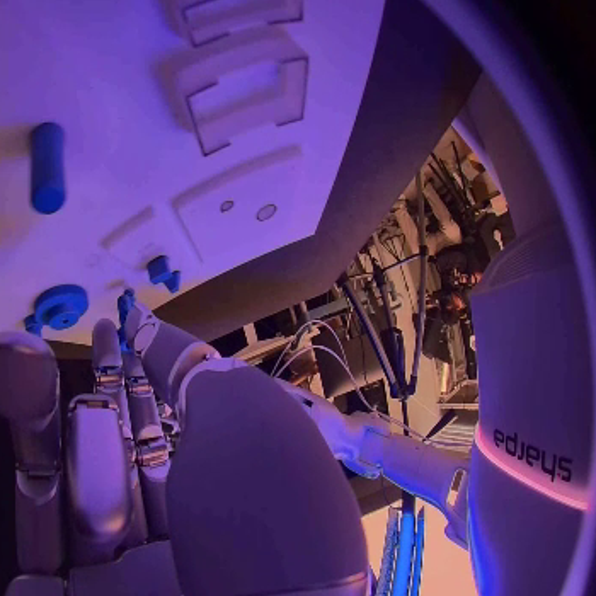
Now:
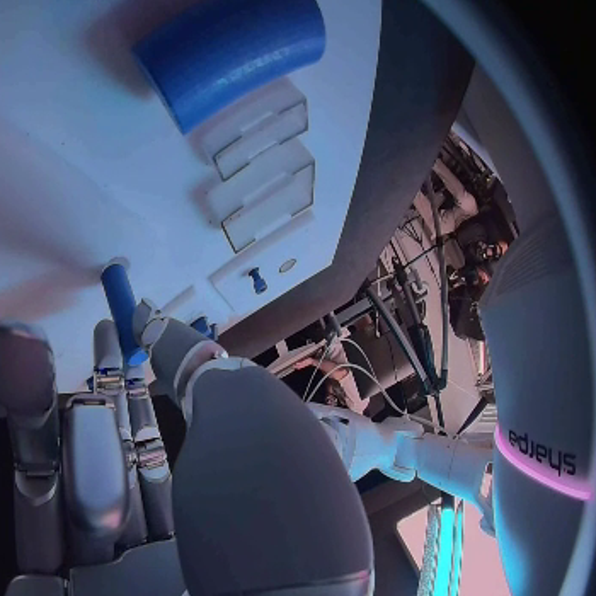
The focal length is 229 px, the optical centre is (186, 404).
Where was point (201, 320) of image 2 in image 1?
[161, 261]
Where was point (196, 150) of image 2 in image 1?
[167, 14]
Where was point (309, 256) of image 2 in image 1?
[291, 212]
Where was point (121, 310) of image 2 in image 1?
[41, 174]
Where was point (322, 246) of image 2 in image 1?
[306, 205]
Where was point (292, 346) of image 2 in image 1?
[261, 335]
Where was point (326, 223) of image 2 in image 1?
[314, 173]
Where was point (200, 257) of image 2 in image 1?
[162, 166]
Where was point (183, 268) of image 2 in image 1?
[140, 175]
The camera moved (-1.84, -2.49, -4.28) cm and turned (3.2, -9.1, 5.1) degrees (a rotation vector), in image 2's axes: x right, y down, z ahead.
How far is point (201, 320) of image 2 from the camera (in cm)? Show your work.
Same point in image 1: (161, 261)
Lens distortion: too large to triangulate
Depth by eye ≈ 26.5 cm
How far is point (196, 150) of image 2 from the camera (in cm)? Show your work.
Same point in image 1: (167, 14)
Lens distortion: too large to triangulate
Depth by eye ≈ 9.2 cm
